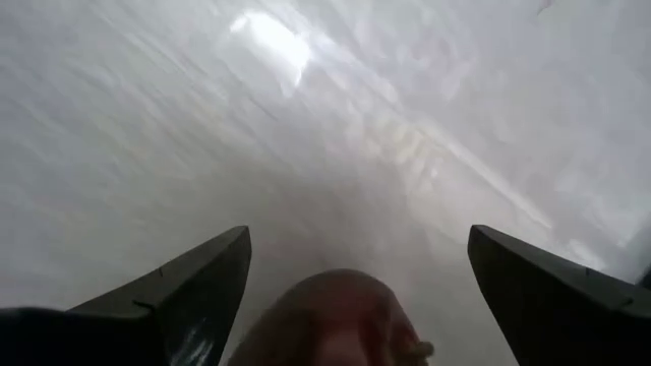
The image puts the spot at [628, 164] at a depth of 15.3 centimetres.
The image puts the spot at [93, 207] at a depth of 13.5 centimetres.
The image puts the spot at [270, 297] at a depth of 14.9 centimetres.
